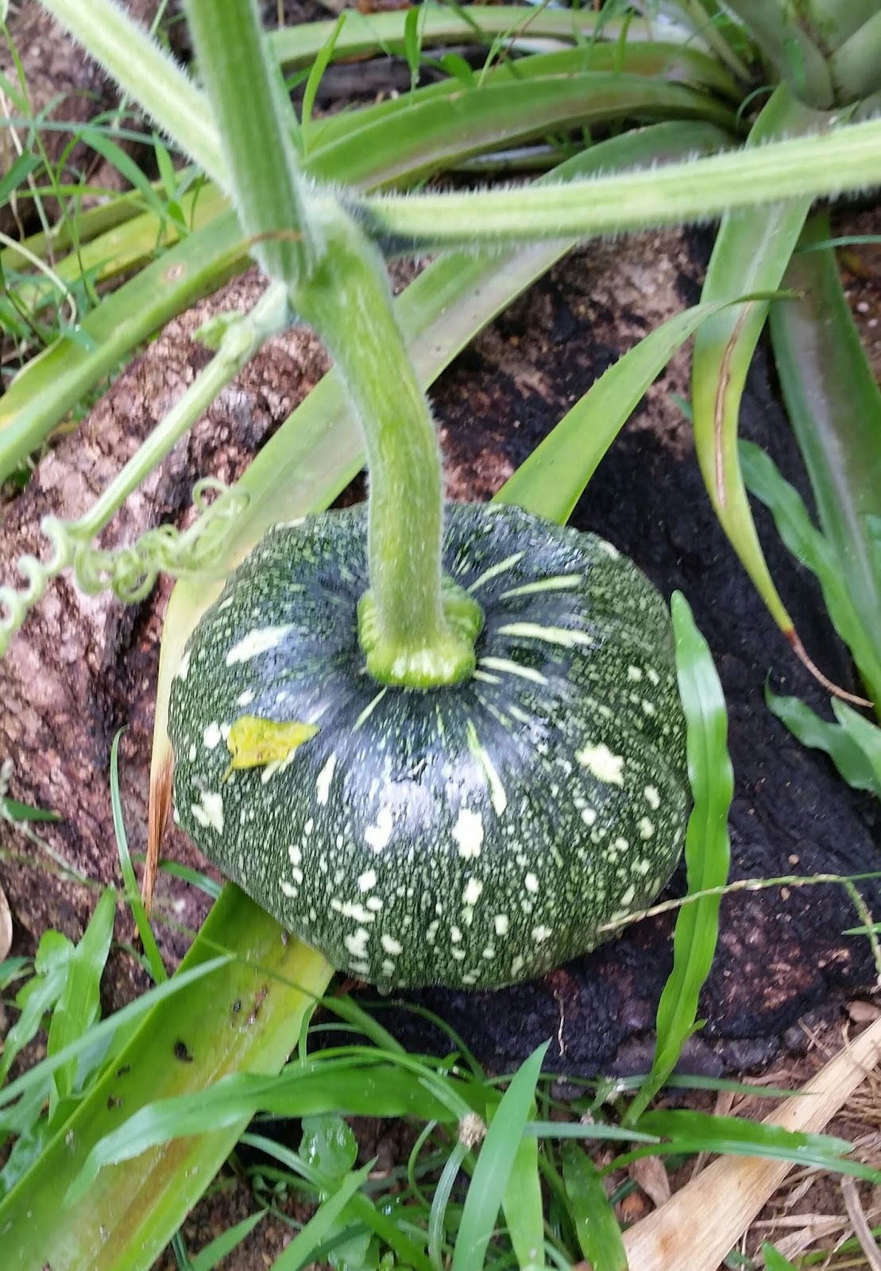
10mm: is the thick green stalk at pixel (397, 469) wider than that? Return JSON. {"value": true}
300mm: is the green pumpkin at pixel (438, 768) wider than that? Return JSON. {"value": false}
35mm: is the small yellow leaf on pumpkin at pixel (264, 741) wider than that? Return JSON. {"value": false}
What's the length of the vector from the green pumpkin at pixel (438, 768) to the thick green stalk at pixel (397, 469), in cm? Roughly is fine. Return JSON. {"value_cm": 10}
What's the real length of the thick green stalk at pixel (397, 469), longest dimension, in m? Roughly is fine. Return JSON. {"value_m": 0.14}
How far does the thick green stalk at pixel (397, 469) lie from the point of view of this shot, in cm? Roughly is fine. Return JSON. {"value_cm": 33}
